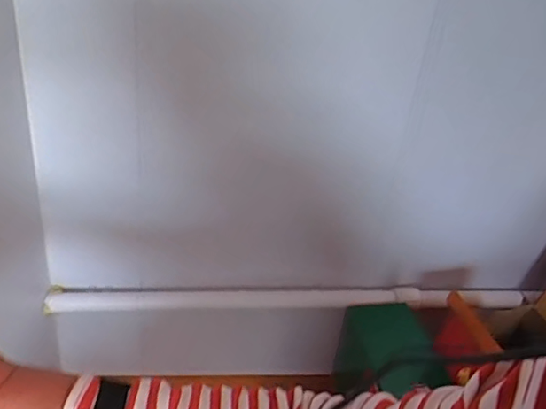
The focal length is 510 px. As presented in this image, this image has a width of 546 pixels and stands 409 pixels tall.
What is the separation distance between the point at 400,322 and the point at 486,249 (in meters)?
0.228

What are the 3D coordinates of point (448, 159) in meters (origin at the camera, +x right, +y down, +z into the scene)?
(0.262, -0.067, 0.763)

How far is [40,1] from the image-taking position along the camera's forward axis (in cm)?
65.0

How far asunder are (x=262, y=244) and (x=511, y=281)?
0.514 m

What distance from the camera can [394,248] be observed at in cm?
97.5

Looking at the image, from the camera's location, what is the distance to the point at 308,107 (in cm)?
75.5

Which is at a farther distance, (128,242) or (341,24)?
(128,242)

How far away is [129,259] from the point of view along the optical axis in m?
0.860

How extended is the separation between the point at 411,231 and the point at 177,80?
1.606ft

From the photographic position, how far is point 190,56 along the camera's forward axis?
0.743 meters

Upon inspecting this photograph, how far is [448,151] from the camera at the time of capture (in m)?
0.744

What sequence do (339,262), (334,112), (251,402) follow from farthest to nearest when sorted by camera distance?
(339,262)
(334,112)
(251,402)

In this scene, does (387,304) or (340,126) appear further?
(387,304)

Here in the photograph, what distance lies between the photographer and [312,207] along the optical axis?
0.923 meters

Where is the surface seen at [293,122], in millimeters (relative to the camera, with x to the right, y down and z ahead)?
(33, -129, 802)

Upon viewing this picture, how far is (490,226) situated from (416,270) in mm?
169

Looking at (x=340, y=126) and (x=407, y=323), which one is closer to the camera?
(x=340, y=126)

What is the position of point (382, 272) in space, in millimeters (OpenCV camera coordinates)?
(217, 135, 1013)

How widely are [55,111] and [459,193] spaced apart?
25.16 inches

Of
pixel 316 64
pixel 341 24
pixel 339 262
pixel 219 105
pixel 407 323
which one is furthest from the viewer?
pixel 339 262

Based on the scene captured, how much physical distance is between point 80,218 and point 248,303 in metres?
0.307

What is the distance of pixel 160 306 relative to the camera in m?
0.834

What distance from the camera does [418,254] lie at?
97.8cm
